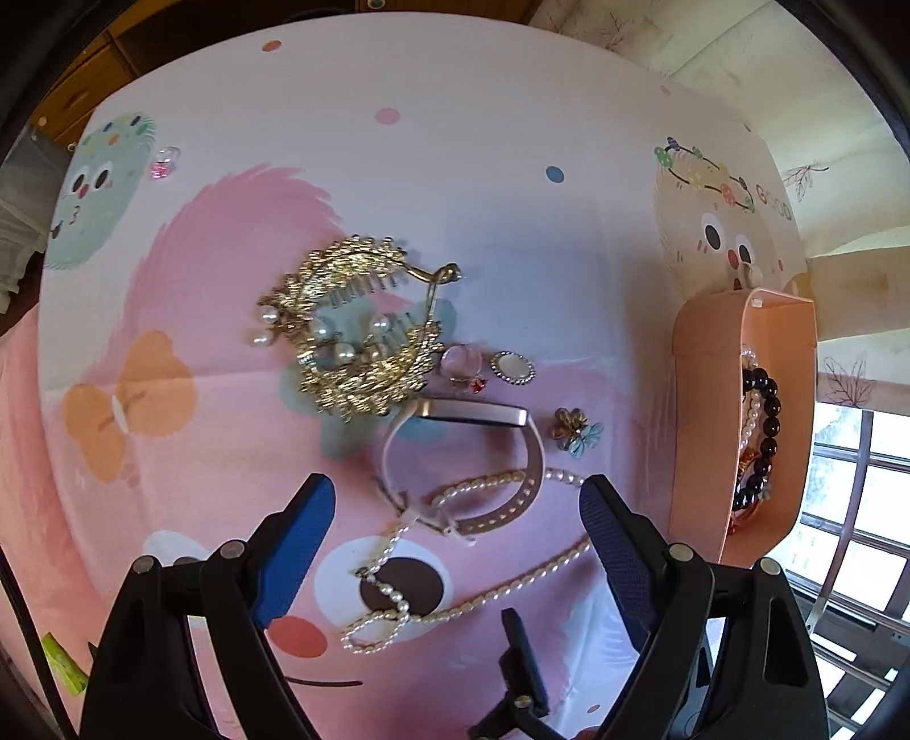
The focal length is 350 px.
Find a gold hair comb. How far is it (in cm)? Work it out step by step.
Location: (346, 378)
Edge pixels: (301, 379), (422, 269)
Span in the image = √((422 - 301)² + (379 - 269)²) = 164 px
Actual span ≈ 6.7 cm
Distance from the camera = focal length × actual span / span in the image = 350 × 6.7 / 164 = 14.3 cm
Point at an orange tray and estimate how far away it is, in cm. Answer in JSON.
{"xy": [715, 456], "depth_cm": 14.2}
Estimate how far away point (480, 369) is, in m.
0.15
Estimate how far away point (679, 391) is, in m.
0.17
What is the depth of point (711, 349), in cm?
14.1
